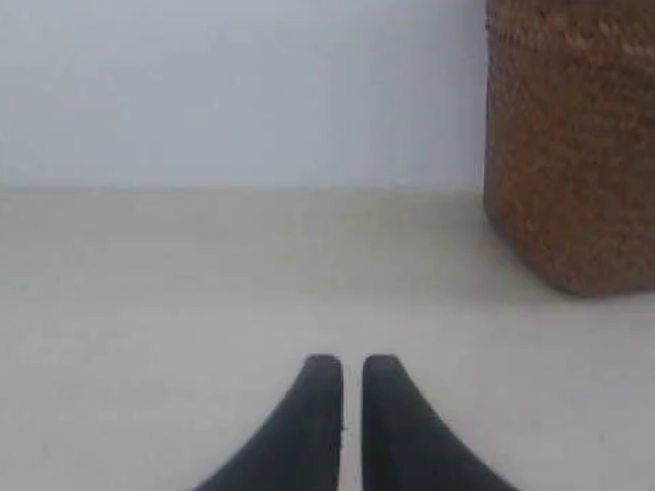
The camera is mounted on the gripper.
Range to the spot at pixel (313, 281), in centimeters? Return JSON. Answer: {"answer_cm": 54.5}
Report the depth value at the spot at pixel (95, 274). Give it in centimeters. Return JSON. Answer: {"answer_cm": 56.5}
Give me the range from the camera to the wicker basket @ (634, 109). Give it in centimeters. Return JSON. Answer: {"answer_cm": 43.5}
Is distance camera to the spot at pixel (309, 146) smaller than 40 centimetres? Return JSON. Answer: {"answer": false}
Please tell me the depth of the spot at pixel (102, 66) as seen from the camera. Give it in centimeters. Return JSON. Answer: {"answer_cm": 62.4}
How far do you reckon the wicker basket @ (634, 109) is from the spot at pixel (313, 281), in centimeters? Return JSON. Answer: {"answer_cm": 26.4}
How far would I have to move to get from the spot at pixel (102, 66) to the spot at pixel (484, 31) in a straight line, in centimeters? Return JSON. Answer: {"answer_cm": 34.3}
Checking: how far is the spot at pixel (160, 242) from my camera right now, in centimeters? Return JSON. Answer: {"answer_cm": 61.0}
